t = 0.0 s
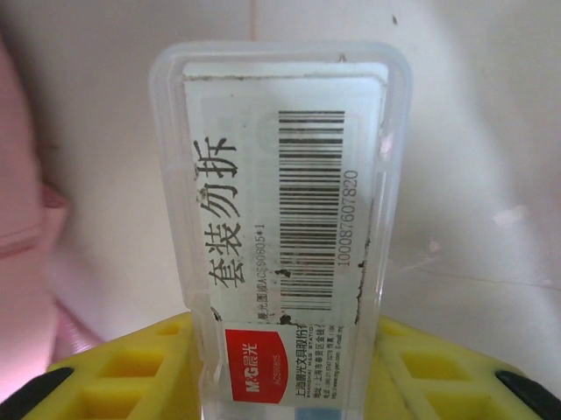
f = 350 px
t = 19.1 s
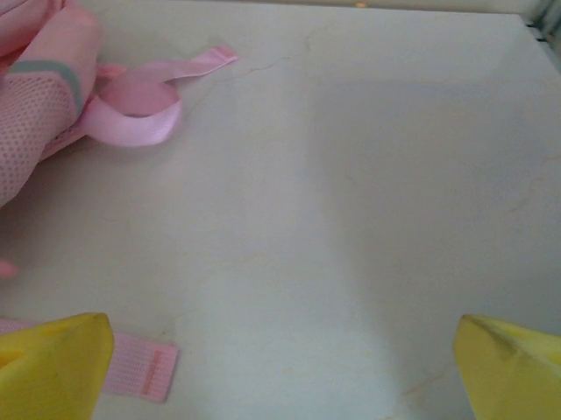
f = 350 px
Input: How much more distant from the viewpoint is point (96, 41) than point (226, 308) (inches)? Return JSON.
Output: {"answer_in": 1.8}
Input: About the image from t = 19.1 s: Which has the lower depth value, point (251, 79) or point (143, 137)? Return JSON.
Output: {"answer": "point (143, 137)"}
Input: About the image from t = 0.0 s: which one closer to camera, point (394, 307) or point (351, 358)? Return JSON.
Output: {"answer": "point (351, 358)"}
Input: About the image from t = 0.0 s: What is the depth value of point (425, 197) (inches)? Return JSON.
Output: {"answer_in": 4.4}
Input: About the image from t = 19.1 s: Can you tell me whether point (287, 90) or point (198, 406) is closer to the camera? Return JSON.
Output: {"answer": "point (198, 406)"}
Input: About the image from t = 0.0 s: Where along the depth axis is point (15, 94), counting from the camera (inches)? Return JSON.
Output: {"answer_in": 4.6}
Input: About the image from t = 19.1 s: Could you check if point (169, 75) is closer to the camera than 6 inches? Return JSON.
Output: {"answer": false}
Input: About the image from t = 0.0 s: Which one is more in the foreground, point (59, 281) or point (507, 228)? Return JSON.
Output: {"answer": "point (507, 228)"}
